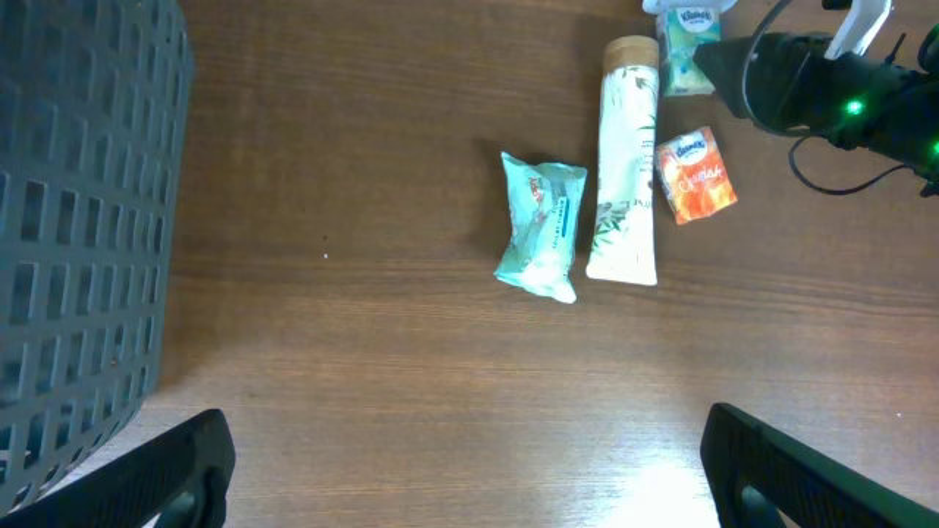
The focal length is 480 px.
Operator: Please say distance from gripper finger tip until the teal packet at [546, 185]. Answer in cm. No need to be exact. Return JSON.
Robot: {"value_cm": 32}
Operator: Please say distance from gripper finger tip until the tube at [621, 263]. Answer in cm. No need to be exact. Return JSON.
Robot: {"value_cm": 33}
